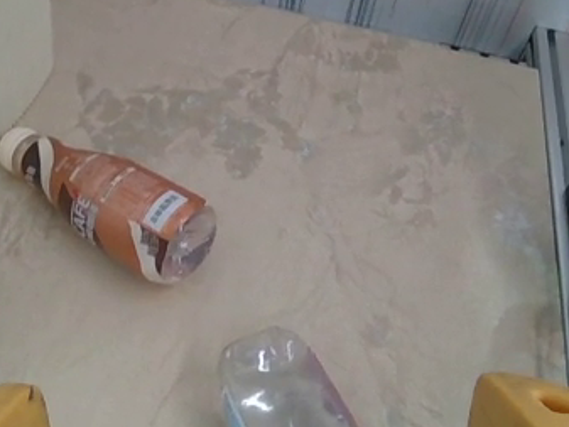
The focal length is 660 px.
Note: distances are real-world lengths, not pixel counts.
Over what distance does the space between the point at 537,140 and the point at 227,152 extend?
0.870ft

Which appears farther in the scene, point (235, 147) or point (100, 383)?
point (235, 147)

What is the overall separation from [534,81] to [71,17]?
0.431 meters

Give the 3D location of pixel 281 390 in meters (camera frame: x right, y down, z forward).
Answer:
(-0.002, 0.092, 0.353)

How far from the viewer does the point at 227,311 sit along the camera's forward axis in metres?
0.423

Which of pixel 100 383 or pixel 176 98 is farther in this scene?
pixel 176 98

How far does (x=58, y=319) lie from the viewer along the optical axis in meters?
0.402

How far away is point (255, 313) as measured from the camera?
42.5 cm

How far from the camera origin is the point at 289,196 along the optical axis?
0.488 meters

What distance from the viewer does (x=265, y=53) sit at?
1.928 feet

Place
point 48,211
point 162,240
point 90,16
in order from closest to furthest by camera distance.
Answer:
point 162,240 → point 48,211 → point 90,16

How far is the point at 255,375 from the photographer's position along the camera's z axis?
35.6cm

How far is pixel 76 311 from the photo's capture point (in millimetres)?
407

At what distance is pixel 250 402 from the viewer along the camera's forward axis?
0.346 m

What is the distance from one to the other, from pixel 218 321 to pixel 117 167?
0.379ft

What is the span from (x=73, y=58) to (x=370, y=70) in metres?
0.262

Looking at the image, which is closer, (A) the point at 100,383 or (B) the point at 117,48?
(A) the point at 100,383

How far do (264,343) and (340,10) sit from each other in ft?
1.462

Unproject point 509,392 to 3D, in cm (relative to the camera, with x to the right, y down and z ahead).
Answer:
(2.8, 2.2, 8.5)

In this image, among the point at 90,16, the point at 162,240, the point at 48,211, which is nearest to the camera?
the point at 162,240

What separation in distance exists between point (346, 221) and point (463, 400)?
0.467 ft

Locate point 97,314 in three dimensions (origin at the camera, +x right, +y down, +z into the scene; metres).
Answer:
(-0.117, 0.062, 0.407)

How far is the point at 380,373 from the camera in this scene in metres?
0.413
